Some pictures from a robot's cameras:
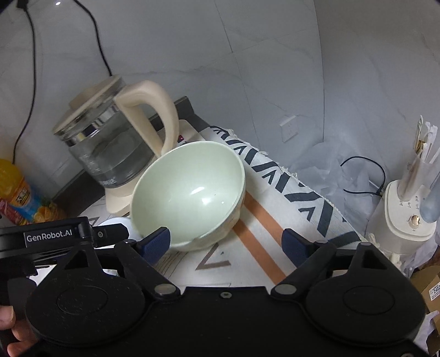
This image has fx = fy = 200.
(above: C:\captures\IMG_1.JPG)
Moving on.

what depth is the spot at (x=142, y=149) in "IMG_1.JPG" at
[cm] approx. 31.3 centimetres
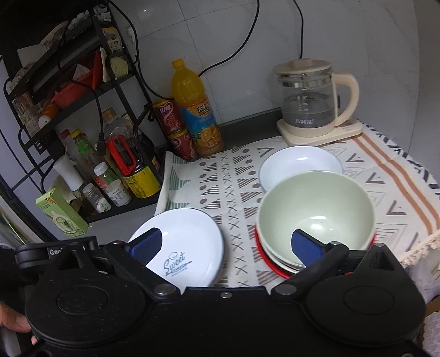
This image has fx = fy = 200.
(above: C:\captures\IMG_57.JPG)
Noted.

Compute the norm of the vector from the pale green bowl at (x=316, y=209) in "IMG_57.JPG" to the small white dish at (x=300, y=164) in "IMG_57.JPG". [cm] approx. 17.5 centimetres
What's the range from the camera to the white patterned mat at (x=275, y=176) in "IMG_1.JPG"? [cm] approx. 29.9 centimetres
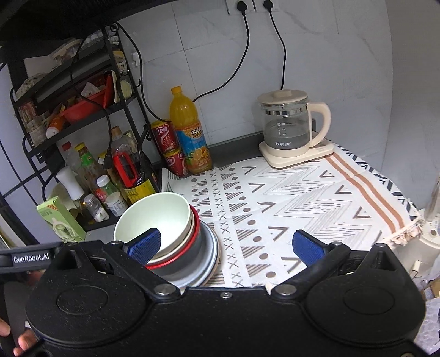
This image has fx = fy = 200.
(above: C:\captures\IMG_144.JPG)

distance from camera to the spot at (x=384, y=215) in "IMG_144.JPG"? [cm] approx. 37.6 centimetres
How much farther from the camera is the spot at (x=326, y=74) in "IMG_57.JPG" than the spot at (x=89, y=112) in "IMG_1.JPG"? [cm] 15.8 centimetres
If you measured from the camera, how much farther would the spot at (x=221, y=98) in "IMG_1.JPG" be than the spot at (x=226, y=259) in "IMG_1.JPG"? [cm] approx. 30.6 centimetres
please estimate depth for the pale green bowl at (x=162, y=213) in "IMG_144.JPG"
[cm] approx. 41.1 centimetres
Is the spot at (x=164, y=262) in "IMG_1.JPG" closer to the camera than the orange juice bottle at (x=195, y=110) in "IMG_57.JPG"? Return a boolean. true
